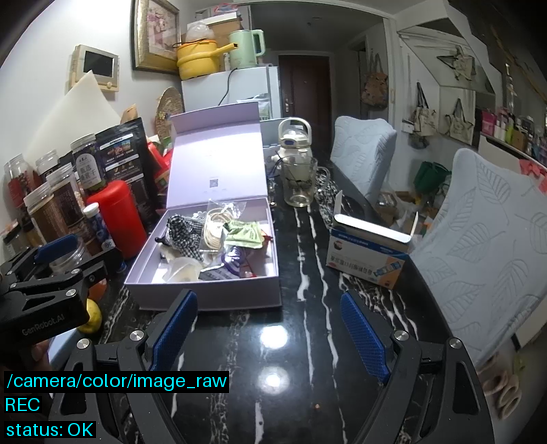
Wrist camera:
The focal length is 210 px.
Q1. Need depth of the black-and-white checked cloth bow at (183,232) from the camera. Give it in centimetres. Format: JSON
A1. {"value_cm": 32.0}

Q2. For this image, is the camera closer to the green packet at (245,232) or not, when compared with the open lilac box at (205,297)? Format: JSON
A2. {"value": false}

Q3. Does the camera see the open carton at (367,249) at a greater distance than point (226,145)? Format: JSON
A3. {"value": false}

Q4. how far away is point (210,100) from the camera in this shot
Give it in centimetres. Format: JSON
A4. {"value_cm": 90.4}

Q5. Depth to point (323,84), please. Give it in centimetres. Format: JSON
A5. {"value_cm": 300.4}

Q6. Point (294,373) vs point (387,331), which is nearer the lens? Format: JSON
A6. {"value": "point (387,331)"}

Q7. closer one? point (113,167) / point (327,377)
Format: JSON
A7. {"value": "point (327,377)"}

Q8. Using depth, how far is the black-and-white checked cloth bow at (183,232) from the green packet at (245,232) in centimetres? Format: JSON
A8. {"value_cm": 10.5}

